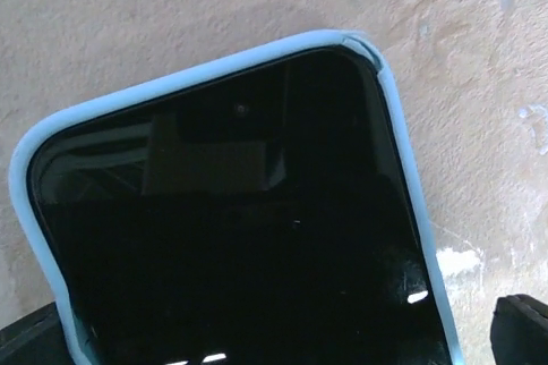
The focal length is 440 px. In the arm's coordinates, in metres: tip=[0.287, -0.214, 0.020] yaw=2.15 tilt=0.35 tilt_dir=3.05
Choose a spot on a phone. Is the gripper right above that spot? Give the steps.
Phone: at (222, 217)
Spot straight below the gripper: (285, 312)
Error right in the picture ≈ -0.013 m
Error up in the picture ≈ 0.023 m
Picture right, in the arm's axes = (cos(yaw), sin(yaw)) = (cos(2.15), sin(2.15)) = (-0.547, 0.837)
Picture up, in the arm's axes = (-sin(yaw), cos(yaw)) = (-0.837, -0.547)
Move = error right * picture right + error up * picture up = -0.013 * (-0.547, 0.837) + 0.023 * (-0.837, -0.547) = (-0.012, -0.023) m
New position = tip + move = (0.287, -0.214) + (-0.012, -0.023) = (0.275, -0.237) m
Distance to move = sqrt((-0.012)^2 + (-0.023)^2) = 0.026 m
Lined up (within 0.02 m)? 0.026 >= 0.02, so no
